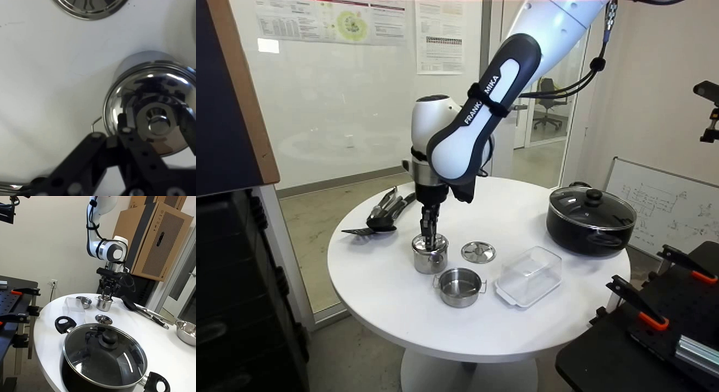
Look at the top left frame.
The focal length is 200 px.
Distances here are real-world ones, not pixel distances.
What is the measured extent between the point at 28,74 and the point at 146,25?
15.3cm

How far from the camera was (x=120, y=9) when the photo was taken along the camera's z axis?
0.213 meters

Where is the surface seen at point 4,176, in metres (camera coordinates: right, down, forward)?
(-0.145, 0.122, 0.332)

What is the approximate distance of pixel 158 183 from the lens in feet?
0.245

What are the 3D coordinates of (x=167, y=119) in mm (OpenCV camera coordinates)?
(59, 19, 165)

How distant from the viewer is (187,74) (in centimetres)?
16.9

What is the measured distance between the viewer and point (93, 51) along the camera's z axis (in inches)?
9.23

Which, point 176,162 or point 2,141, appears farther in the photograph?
point 2,141

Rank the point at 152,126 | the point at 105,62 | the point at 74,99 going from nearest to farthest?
the point at 152,126 < the point at 105,62 < the point at 74,99

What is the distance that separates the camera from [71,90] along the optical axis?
25.7cm

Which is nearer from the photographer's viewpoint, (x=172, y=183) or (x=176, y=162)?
(x=172, y=183)

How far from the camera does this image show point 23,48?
0.247 m

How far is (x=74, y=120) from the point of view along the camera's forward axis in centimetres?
27.3

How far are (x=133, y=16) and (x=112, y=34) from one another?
0.031 m

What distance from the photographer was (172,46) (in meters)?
0.219

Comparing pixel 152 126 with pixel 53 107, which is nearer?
pixel 152 126

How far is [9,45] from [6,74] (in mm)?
37

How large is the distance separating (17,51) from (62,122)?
0.339ft

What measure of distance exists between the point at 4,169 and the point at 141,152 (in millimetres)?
294

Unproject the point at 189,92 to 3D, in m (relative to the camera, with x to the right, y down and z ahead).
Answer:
(0.082, -0.005, 0.171)

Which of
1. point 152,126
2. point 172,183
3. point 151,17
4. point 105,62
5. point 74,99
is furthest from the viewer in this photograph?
point 74,99

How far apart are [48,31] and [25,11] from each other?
1.23 inches

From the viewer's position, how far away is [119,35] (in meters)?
0.223
